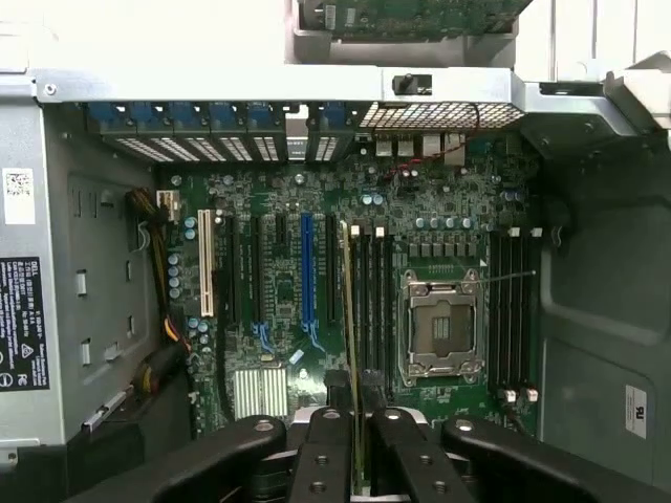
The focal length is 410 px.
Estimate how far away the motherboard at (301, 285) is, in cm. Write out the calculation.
Real span ≈ 32.0 cm
Opposite edges: (169, 291), (534, 276)
Apparent span = √((534 - 169)² + (291 - 276)²) = 365 px
Depth = focal length × real span / apparent span = 410 × 32.0 / 365 = 35.9 cm
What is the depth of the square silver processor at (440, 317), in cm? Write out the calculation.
Real span ≈ 8.5 cm
Opposite edges: (439, 281), (442, 375)
Apparent span = √((442 - 439)² + (375 - 281)²) = 94 px
Depth = focal length × real span / apparent span = 410 × 8.5 / 94 = 37.1 cm
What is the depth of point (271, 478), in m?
0.094
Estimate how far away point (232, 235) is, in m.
0.340
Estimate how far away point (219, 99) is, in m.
0.194
